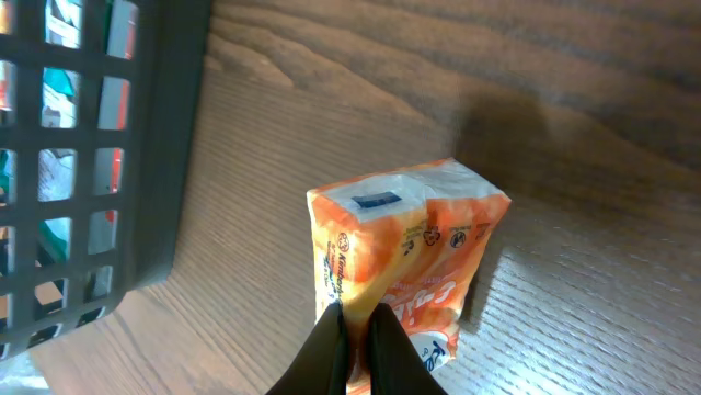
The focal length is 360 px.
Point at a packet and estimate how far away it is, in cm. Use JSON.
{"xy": [405, 219], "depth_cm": 8.4}
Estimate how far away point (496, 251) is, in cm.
12.9
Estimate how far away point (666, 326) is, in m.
0.104
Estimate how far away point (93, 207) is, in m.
0.186
